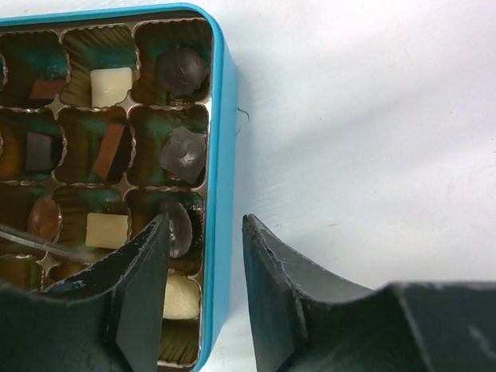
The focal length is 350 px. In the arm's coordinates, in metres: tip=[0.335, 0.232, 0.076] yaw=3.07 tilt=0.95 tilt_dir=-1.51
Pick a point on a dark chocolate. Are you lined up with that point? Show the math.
Dark chocolate: at (181, 64)
Spot straight below the gripper: (210, 219)
Error right in the picture ~ -0.019 m
Error up in the picture ~ 0.082 m
Picture right, in the arm's axes = (cos(yaw), sin(yaw)) = (cos(3.07), sin(3.07)) = (-0.997, 0.072)
Picture up, in the arm's axes = (-sin(yaw), cos(yaw)) = (-0.072, -0.997)
Move = error right * picture right + error up * picture up = -0.019 * (-0.997, 0.072) + 0.082 * (-0.072, -0.997) = (0.013, -0.083) m
New position = tip + move = (0.335, 0.232) + (0.013, -0.083) = (0.348, 0.149) m
Length of the move = sqrt(0.013**2 + (-0.083)**2) = 0.084 m
Lined up (within 0.02 m)? 0.084 >= 0.02, so no
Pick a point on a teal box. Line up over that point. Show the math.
Teal box: at (49, 47)
Spot straight below the gripper: (210, 219)
Error right in the picture ~ -0.098 m
Error up in the picture ~ 0.097 m
Picture right, in the arm's axes = (cos(yaw), sin(yaw)) = (cos(3.07), sin(3.07)) = (-0.997, 0.072)
Picture up, in the arm's axes = (-sin(yaw), cos(yaw)) = (-0.072, -0.997)
Move = error right * picture right + error up * picture up = -0.098 * (-0.997, 0.072) + 0.097 * (-0.072, -0.997) = (0.091, -0.104) m
New position = tip + move = (0.335, 0.232) + (0.091, -0.104) = (0.426, 0.128) m
Length of the move = sqrt(0.091**2 + (-0.104)**2) = 0.138 m
Already lined up (within 0.02 m)? 0.138 >= 0.02, so no
